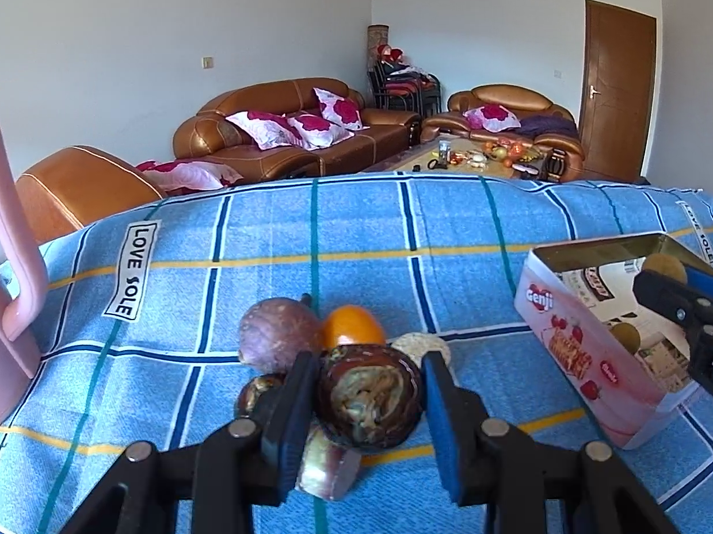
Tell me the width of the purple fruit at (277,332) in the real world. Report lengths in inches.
1.8 inches
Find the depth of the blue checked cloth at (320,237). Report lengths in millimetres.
274 millimetres
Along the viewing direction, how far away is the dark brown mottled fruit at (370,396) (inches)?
3.8 inches
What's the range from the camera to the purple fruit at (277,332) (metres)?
0.174 metres
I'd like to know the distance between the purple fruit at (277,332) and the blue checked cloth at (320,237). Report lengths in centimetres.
11.6 centimetres
